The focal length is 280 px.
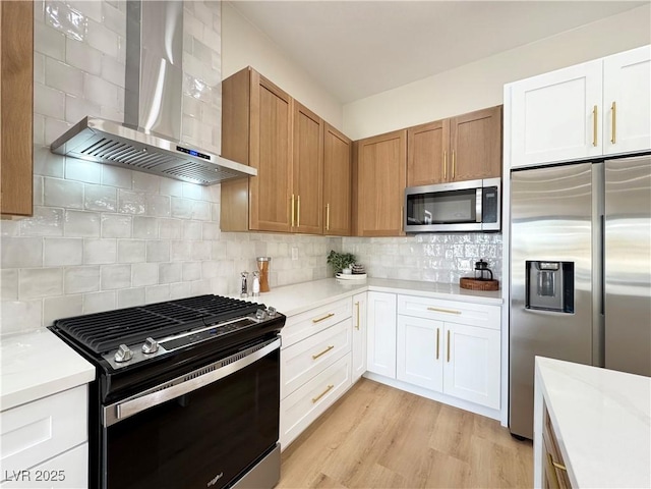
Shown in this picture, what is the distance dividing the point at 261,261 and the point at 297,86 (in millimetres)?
1743

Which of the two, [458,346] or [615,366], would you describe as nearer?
[615,366]

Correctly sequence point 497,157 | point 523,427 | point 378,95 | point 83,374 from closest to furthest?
point 83,374, point 523,427, point 497,157, point 378,95

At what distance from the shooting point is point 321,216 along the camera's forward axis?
245cm

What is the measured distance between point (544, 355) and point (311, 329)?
1.47 m

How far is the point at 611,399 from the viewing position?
723mm

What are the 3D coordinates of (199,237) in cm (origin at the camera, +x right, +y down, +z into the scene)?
(-82, -4, 181)

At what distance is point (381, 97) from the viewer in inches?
122

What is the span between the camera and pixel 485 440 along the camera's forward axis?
1.83 meters

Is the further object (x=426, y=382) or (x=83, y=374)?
(x=426, y=382)

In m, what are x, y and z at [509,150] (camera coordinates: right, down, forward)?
(1.26, -0.65, 1.92)

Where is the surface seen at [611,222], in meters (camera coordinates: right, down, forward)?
(1.60, -0.12, 1.56)

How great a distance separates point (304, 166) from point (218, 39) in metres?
1.02

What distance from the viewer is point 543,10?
2.00 meters

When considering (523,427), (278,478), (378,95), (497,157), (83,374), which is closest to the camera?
(83,374)

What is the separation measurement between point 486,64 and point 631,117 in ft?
4.44

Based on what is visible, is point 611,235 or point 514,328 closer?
point 611,235

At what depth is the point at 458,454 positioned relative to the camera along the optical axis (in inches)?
67.5

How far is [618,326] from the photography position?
5.11 ft

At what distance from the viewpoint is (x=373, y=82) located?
2.91 meters

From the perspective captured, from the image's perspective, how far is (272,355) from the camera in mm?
1414

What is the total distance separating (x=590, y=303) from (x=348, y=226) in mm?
1890

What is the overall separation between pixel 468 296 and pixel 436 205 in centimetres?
83
